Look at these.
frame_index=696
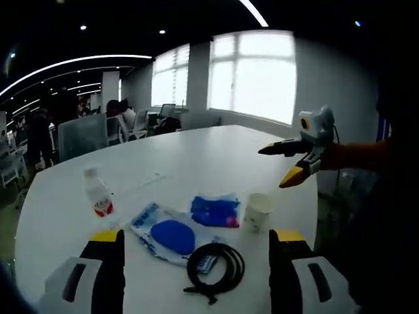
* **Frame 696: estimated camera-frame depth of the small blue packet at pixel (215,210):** 14.2 inches
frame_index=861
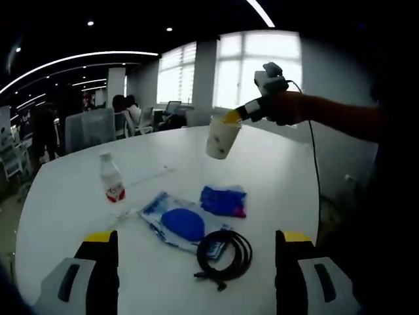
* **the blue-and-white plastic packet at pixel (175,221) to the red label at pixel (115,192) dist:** 6.0 inches
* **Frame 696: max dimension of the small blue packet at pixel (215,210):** 5.1 inches
